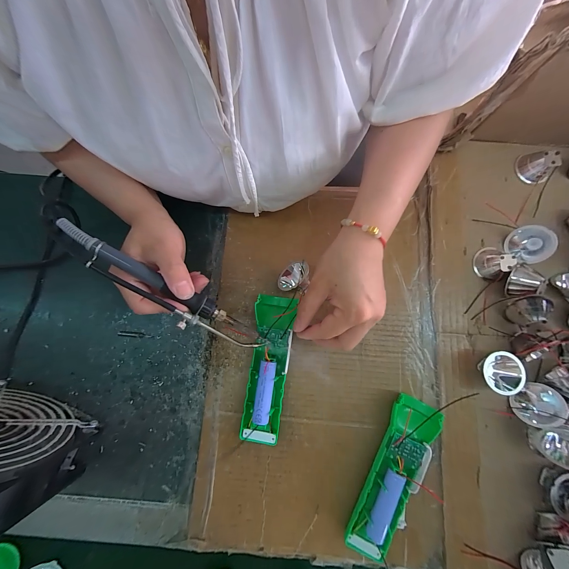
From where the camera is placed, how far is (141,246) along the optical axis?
0.226m

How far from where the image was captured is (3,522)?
182 mm

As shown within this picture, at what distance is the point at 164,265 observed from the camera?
0.721ft

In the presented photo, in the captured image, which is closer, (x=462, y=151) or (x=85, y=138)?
(x=85, y=138)

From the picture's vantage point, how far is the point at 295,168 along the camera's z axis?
0.243 metres

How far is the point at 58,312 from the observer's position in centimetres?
30.4

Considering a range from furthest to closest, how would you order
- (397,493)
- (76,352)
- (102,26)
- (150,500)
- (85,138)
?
(76,352), (150,500), (397,493), (85,138), (102,26)

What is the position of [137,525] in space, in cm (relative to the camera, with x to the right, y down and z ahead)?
(-15.4, 25.3, 25.3)

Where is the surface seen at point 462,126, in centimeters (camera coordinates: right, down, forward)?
(20.0, -17.8, 27.3)

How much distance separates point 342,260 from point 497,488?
0.294 meters

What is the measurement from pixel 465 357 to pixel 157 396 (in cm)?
36.4

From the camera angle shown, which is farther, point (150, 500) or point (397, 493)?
point (150, 500)

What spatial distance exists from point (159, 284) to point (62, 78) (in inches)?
6.26

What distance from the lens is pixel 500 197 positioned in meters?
0.305

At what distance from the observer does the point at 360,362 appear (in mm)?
291

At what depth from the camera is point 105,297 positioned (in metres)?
0.311

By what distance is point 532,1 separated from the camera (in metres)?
0.167

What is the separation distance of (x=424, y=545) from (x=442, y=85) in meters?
0.439

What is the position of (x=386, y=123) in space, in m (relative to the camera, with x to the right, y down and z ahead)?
(0.097, -0.154, 0.232)

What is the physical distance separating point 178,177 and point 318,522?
379 mm

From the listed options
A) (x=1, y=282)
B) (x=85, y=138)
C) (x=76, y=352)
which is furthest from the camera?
(x=1, y=282)

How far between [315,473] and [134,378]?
235 millimetres

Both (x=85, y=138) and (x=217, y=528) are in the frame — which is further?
(x=217, y=528)
